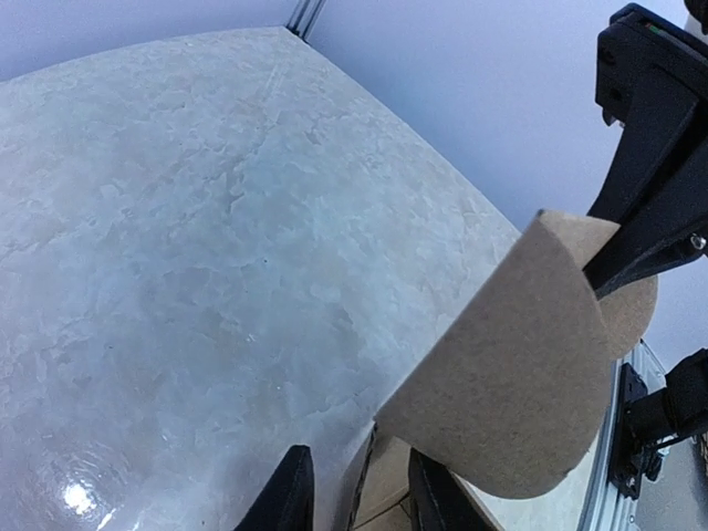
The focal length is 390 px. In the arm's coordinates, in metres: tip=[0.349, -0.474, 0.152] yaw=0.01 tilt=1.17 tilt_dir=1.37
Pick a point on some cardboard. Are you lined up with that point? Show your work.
Cardboard: pixel (505, 401)
Spot straight below the gripper: (360, 459)
Gap right in the image ≈ 0.007 m
Gap up in the image ≈ 0.002 m
Image right, in the arm's axes = (cos(yaw), sin(yaw)) = (cos(0.01), sin(0.01)) = (1.000, 0.010)
Image up, in the arm's axes = (-sin(yaw), cos(yaw)) = (-0.010, 1.000)
Move = gap right × image right + gap up × image up = 0.007 × (1.000, 0.010) + 0.002 × (-0.010, 1.000) = (0.007, 0.002) m
Goal = tip + move = (0.349, -0.474) + (0.007, 0.002) = (0.356, -0.472) m
Distance to move = √(0.007² + 0.002²) = 0.007 m
Lined up (within 0.02 m)? 0.007 < 0.02, so yes
